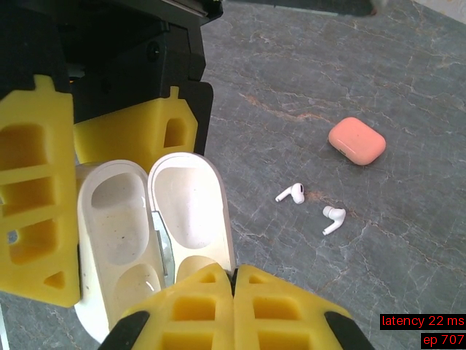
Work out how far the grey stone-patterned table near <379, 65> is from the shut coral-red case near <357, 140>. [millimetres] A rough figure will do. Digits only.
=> 147
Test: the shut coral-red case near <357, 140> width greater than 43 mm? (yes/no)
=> Yes.
